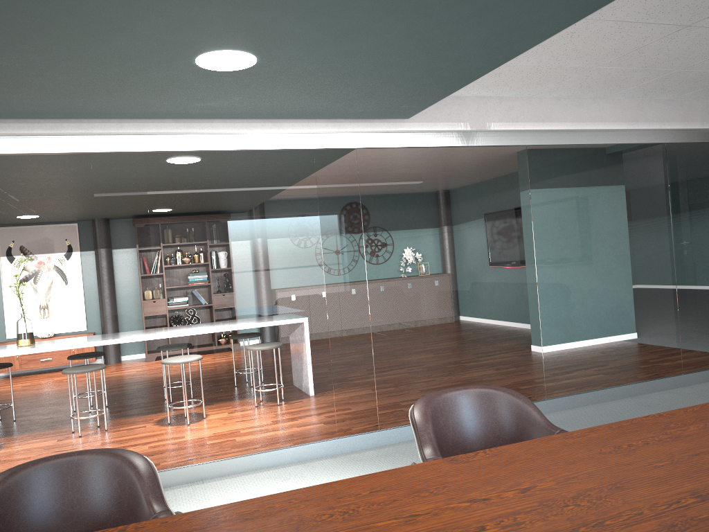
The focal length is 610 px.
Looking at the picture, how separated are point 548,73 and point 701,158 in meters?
2.00

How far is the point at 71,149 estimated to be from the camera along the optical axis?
329 cm

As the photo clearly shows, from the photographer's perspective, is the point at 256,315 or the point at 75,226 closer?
the point at 256,315

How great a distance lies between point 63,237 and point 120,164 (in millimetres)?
5869

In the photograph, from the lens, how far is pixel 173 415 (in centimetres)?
346

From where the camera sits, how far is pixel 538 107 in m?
4.22

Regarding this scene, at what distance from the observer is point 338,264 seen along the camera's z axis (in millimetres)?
3808

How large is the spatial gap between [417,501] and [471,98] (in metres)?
3.32

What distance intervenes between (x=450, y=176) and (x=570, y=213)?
989mm

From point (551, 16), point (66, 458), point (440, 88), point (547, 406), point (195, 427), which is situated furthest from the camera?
point (547, 406)

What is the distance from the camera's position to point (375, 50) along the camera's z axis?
2.52 m

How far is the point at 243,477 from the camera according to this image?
3489mm

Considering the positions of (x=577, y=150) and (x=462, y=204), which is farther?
(x=577, y=150)

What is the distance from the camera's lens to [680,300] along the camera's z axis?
4747 mm

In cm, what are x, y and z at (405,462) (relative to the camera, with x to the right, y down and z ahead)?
(29, 113, 352)

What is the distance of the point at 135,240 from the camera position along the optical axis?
3417 mm

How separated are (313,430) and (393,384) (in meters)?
0.59

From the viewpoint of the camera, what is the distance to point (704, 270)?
4832mm

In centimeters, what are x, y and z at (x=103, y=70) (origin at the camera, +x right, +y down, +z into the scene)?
(-102, -79, 249)

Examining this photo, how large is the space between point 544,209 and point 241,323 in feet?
7.40

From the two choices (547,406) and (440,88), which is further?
(547,406)

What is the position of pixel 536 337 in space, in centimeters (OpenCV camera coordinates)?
(127, 50, 429)

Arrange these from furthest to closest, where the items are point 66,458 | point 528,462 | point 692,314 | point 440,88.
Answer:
point 692,314, point 440,88, point 66,458, point 528,462
